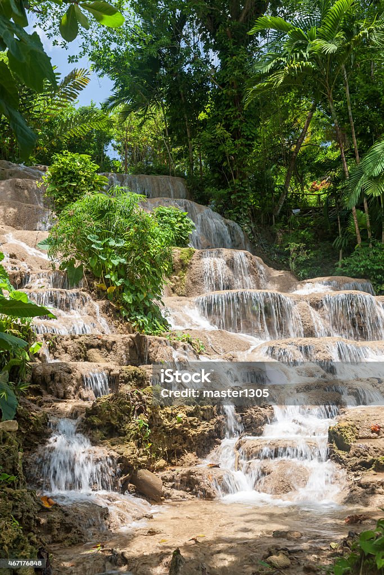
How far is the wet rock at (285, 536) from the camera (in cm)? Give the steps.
Opposite edges: (272, 534), (302, 536)
Real span ≈ 21.3 cm
Span in pixels = sqrt((302 - 272)^2 + (536 - 534)^2) = 30 px
Focal length ≈ 520 px
Depth = focal length * real span / span in pixels = 520 * 21.3 / 30 = 369.2 cm
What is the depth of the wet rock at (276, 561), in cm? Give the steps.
Opposite edges: (266, 561), (290, 561)
Real span ≈ 14.3 cm
Span in pixels = 290 - 266 = 24 px
Depth = focal length * real span / span in pixels = 520 * 14.3 / 24 = 309.8 cm
